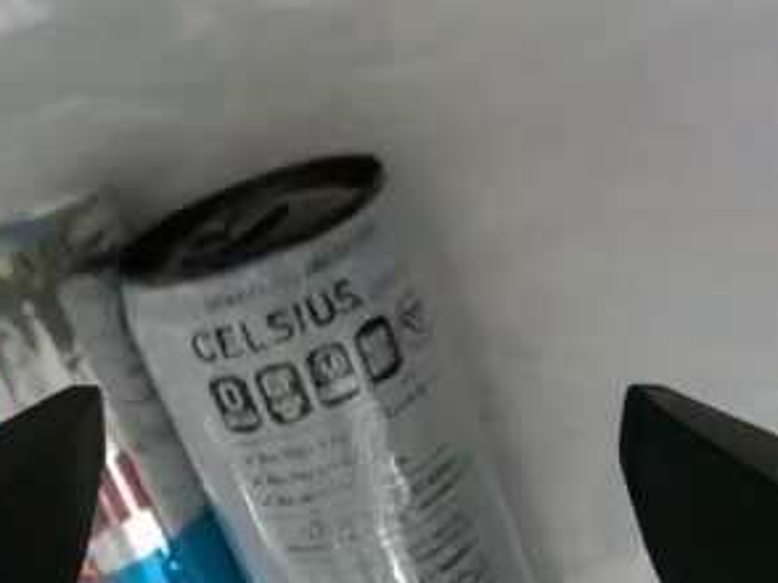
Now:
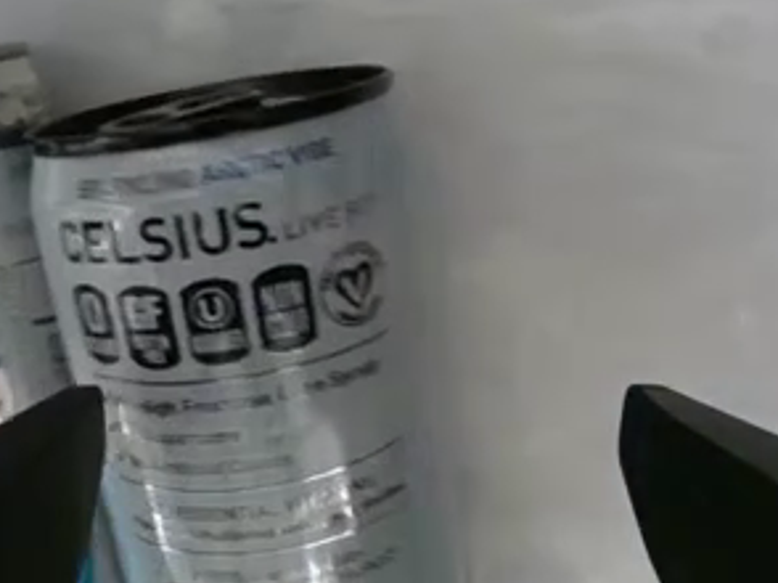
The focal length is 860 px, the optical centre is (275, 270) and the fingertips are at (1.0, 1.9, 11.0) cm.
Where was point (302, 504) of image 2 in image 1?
[378, 511]
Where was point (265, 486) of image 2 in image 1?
[344, 505]
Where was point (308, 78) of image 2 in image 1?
[315, 173]
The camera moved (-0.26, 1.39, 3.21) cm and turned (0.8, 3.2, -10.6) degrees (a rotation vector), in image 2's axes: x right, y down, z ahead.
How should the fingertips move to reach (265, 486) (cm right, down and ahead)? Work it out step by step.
Same point in image 1: (344, 505)
Lens distortion: small
Without the rotation = (344, 505) rotated by (-0.8, -3.2, 10.6) degrees = (251, 522)
Parallax in y = 522 - 486 = 36 px
Pixels from centre = 522 - 270 = 252 px
Depth = (focal length * move down - pixels from centre * move ahead) / parallax = (860 * 1.39 - 252 * 3.21) / 36 = (1195.4 - 808.92) / 36 = 386.48 / 36 = 10.7 cm
Right of the camera = (x - centre x) * depth / focal length = (265 - 275) * 10.7 / 860 = -0.1 cm
Down from the camera = (y - centre y) * depth / focal length = (486 - 270) * 10.7 / 860 = 2.7 cm
Offset = (right, down, depth) - fingertips = (-0.1, 2.7, 10.7) - (1.0, 1.9, 11.0) = (-1.1, 0.8, -0.3) cm
Is that point where the fingertips would close? yes
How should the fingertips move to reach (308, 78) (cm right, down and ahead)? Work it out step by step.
Same point in image 1: (315, 173)
Lens distortion: small
Without the rotation = (315, 173) rotated by (-0.8, -3.2, 10.6) degrees = (283, 190)
Parallax in y = 190 - 78 = 112 px
Pixels from centre = 190 - 270 = -80 px
Depth = (focal length * move down - pixels from centre * move ahead) / parallax = (860 * 1.39 - (-80) * 3.21) / 112 = (1195.4 - (-256.8)) / 112 = 1452.2 / 112 = 13.0 cm
Right of the camera = (x - centre x) * depth / focal length = (308 - 275) * 13.0 / 860 = 0.5 cm
Down from the camera = (y - centre y) * depth / focal length = (78 - 270) * 13.0 / 860 = -2.9 cm
Offset = (right, down, depth) - fingertips = (0.5, -2.9, 13.0) - (1.0, 1.9, 11.0) = (-0.5, -4.8, 2.0) cm
Is that point where the fingertips would close? no
